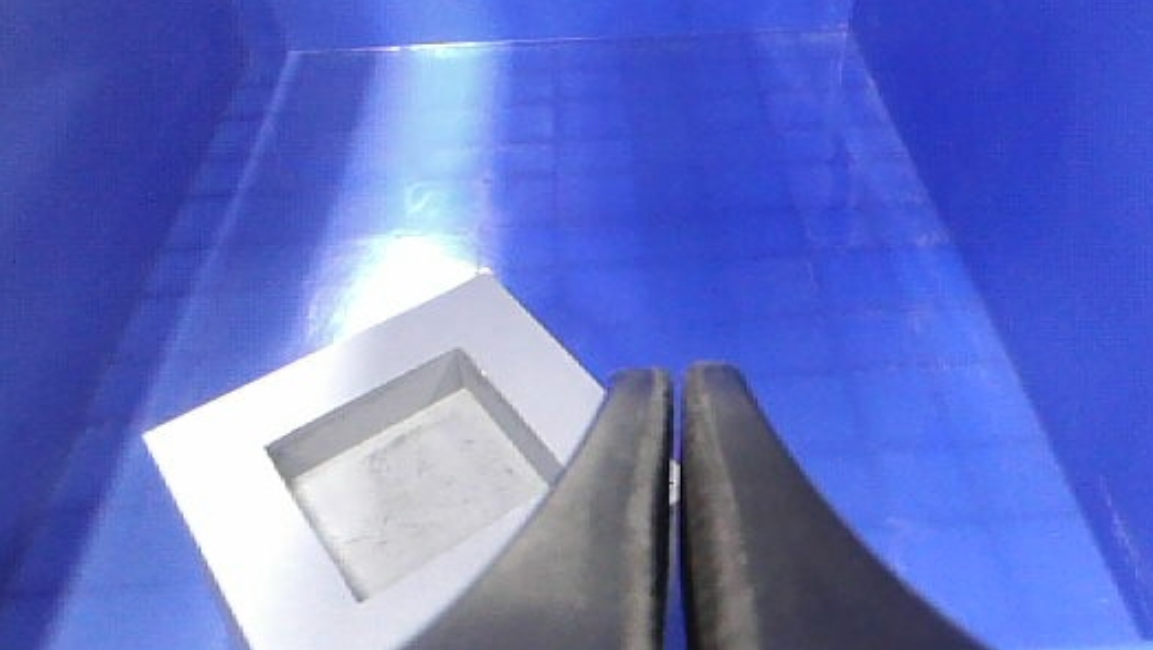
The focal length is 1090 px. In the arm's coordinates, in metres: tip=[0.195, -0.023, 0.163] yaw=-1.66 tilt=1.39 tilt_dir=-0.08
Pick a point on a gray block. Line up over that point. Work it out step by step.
Gray block: pixel (381, 487)
Going straight down, the gripper lands: below the picture
Offset right in the picture ≈ -0.066 m
Offset up in the picture ≈ 0.094 m
Picture right, in the arm's axes = (cos(yaw), sin(yaw)) = (cos(-1.66), sin(-1.66)) = (-0.089, -0.996)
Picture up, in the arm's axes = (-sin(yaw), cos(yaw)) = (0.996, -0.089)
Move = offset right × picture right + offset up × picture up = -0.066 × (-0.089, -0.996) + 0.094 × (0.996, -0.089) = (0.099, 0.057) m
New position = tip + move = (0.195, -0.023) + (0.099, 0.057) = (0.294, 0.034) m
Distance to move = √(0.099² + 0.057²) = 0.114 m
Already lined up (within 0.02 m)? 0.114 ≥ 0.02, so no
